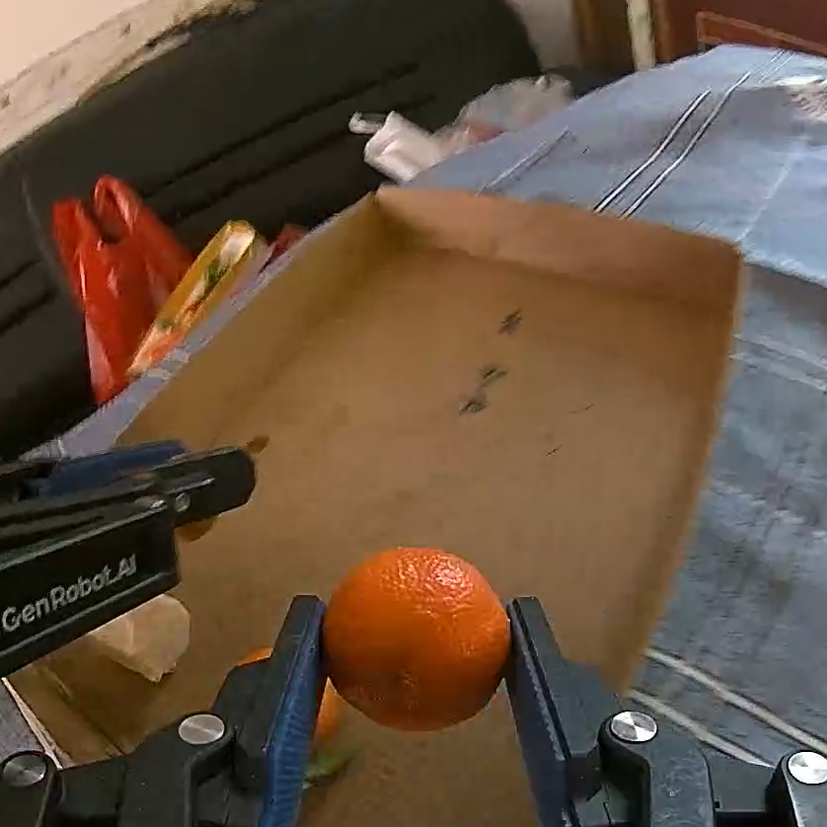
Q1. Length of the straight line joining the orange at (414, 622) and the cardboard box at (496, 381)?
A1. 6.6 in

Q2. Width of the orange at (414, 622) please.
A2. 1.3 in

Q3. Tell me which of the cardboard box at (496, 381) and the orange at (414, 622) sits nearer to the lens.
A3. the orange

